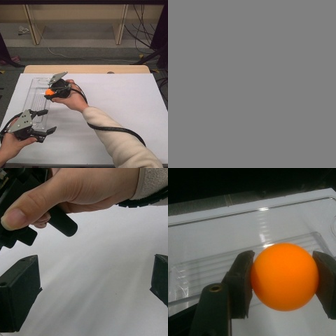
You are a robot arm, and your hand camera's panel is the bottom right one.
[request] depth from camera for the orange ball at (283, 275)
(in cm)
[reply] 6.7 cm
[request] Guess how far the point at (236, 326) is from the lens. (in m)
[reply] 0.184 m
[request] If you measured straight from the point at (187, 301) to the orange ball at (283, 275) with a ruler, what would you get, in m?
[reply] 0.097 m
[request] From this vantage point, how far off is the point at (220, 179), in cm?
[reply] 120.9 cm
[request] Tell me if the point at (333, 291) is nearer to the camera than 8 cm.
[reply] yep
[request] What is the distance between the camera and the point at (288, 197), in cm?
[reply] 33.3 cm
